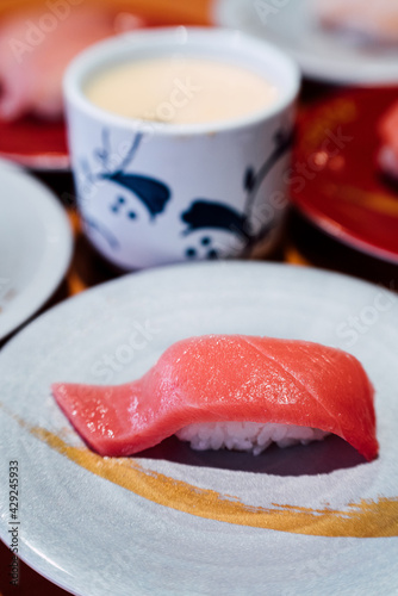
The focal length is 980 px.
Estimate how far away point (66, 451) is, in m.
0.272
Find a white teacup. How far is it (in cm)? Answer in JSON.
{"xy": [181, 161], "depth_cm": 31.5}
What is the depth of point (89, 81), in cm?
35.1
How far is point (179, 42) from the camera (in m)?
0.367
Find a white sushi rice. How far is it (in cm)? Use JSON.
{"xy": [247, 435], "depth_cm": 28.2}
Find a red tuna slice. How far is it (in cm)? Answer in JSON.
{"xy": [227, 392], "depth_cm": 27.1}
